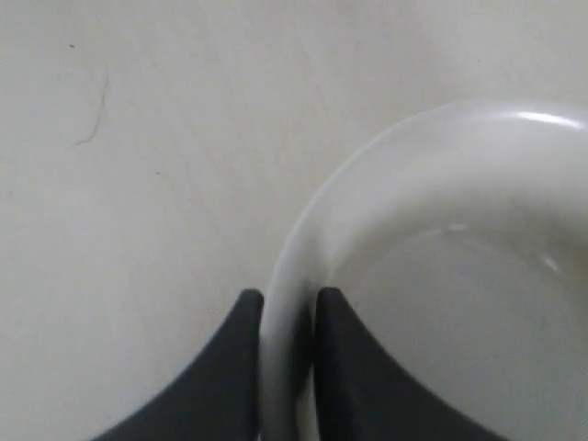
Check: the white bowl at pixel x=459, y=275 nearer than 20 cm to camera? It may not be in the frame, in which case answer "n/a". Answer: yes
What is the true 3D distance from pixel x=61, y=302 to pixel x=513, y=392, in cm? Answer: 14 cm
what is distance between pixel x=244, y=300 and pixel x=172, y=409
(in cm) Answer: 4 cm
